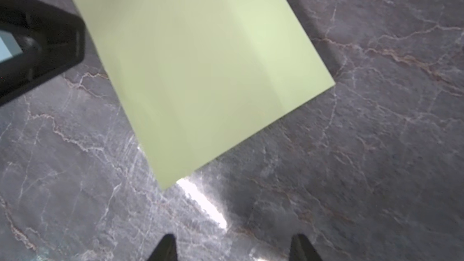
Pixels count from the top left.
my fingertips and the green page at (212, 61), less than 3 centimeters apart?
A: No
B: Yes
A
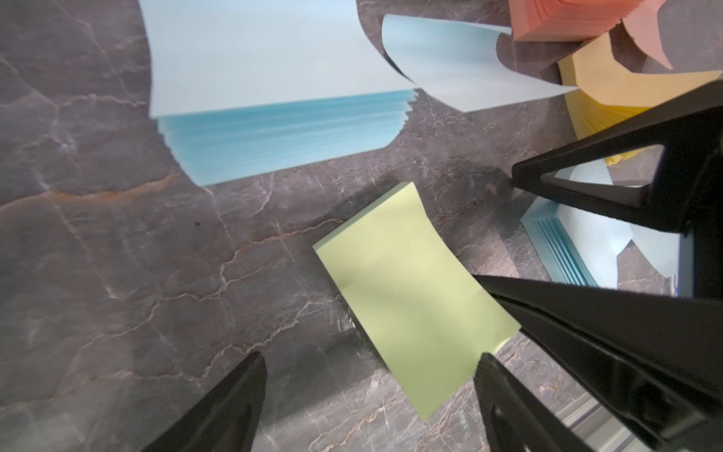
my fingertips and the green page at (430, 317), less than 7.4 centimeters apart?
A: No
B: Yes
B
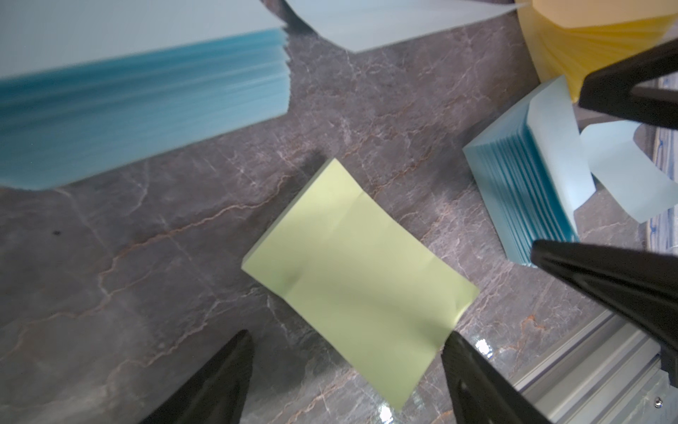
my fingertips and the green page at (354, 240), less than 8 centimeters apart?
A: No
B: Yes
B
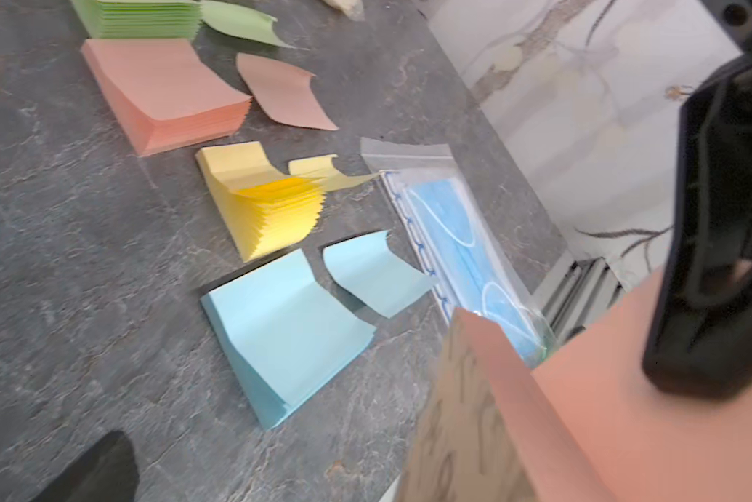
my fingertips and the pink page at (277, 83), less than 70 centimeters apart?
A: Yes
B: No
A
